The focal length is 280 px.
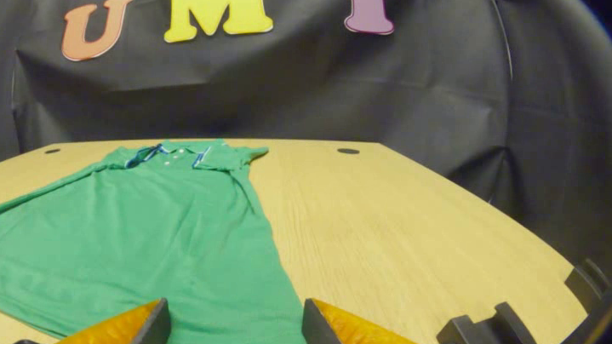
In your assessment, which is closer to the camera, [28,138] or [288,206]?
[288,206]

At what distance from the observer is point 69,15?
580mm

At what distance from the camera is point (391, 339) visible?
9.8cm

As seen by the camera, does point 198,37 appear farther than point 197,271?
Yes

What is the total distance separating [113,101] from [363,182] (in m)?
0.80

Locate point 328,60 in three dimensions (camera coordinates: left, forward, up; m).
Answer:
(-0.078, 0.718, 0.357)

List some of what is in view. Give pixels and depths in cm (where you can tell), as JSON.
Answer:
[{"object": "shirt", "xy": [135, 249], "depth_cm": 21.6}, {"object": "black bracket", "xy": [492, 337]}]

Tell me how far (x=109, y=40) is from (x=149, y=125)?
0.39 meters

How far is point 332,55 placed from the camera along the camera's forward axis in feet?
2.34

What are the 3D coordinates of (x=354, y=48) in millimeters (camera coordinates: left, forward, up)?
(-159, 706, 398)

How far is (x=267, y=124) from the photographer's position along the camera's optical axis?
0.78 m

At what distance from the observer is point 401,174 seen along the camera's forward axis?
525 mm

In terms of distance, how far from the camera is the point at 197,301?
167 mm

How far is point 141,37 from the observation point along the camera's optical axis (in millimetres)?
656

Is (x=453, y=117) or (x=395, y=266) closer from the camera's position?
(x=395, y=266)

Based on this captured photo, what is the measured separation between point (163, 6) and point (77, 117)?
535 millimetres

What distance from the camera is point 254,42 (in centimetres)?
68.6

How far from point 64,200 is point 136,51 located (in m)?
0.65
